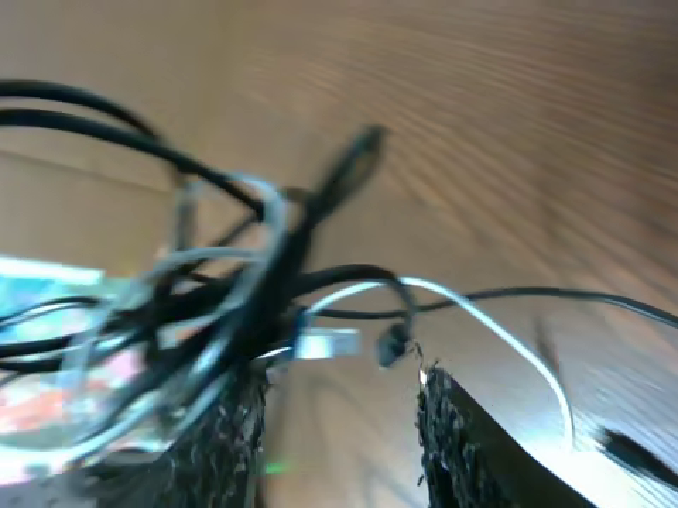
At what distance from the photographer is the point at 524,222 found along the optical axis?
32.1 centimetres

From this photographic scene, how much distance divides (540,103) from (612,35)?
0.056 m

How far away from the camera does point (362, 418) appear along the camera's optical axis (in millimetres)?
412

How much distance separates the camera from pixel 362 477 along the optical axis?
0.399 metres

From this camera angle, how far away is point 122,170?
848mm

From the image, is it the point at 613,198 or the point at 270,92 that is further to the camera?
the point at 270,92

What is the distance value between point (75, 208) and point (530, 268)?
82.0 centimetres

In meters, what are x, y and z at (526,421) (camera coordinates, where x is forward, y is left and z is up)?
(0.296, -0.120, -0.107)

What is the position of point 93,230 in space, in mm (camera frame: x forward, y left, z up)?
(876, 476, 45)

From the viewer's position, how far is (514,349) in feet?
1.018

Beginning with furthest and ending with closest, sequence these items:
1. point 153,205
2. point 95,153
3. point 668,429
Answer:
point 153,205 → point 95,153 → point 668,429

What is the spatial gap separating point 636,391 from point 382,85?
0.354 m

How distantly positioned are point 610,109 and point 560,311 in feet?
0.427

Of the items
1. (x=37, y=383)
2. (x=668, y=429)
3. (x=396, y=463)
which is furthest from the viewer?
(x=37, y=383)

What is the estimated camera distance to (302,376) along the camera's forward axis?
1.617 feet

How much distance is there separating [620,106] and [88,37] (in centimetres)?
77.0

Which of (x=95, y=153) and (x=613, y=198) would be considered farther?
(x=95, y=153)

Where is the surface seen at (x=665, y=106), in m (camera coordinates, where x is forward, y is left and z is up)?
(0.263, -0.187, 0.084)

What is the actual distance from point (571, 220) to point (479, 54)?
0.169 meters

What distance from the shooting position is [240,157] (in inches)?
28.57

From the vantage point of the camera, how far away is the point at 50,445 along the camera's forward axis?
1.105 metres

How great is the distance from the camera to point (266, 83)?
0.701 metres

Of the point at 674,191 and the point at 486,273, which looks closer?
the point at 674,191
